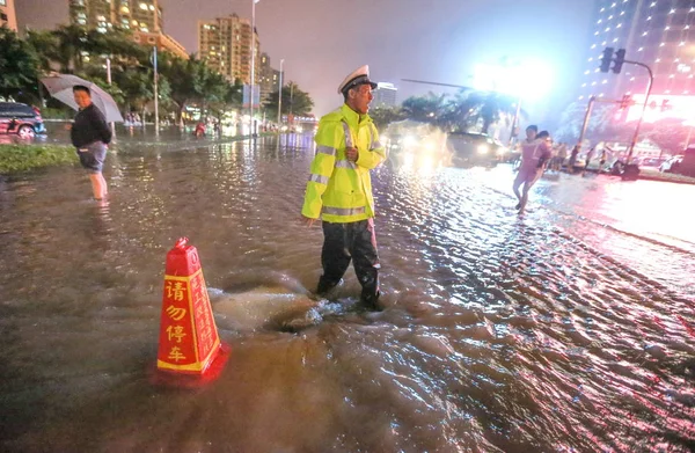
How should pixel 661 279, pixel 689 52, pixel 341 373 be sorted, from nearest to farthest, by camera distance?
1. pixel 341 373
2. pixel 661 279
3. pixel 689 52

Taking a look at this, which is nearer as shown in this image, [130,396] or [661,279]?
[130,396]

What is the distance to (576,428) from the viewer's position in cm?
217

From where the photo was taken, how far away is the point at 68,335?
261cm

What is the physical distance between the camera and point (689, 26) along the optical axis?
3068 inches

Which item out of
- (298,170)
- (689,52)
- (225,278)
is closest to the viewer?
(225,278)

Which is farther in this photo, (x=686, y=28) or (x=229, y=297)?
(x=686, y=28)

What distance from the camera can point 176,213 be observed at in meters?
6.16

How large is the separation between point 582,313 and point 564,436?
1975mm

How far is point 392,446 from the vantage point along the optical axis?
1.92 meters

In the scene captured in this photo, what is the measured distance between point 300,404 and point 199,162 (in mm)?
12768

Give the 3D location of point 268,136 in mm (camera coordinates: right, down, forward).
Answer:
(-9721, -11069, 42969)

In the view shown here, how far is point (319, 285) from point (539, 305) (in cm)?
239

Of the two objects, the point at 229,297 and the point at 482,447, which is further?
the point at 229,297

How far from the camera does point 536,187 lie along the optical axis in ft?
46.2

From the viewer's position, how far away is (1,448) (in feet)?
5.67

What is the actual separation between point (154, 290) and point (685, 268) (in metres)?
7.17

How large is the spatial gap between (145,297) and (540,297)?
4.16 m

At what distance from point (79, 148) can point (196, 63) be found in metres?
45.3

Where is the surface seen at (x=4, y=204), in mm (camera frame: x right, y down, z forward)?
(-5841, -374, 5965)

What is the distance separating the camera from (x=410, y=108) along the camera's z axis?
75.7 m

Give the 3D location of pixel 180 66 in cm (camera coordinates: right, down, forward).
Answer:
(-2069, -1976, 4334)

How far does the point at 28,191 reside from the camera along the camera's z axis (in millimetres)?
6910
